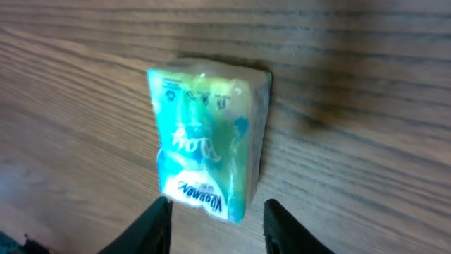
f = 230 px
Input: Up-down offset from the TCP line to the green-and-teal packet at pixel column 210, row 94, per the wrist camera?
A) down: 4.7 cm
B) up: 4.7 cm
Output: B
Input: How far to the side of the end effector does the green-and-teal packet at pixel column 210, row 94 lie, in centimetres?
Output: left: 0.5 cm
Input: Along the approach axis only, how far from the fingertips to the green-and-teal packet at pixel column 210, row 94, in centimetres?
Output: 0.8 cm
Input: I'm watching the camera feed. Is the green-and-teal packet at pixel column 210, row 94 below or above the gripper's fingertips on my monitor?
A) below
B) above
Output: B
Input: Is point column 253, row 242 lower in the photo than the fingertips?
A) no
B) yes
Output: B
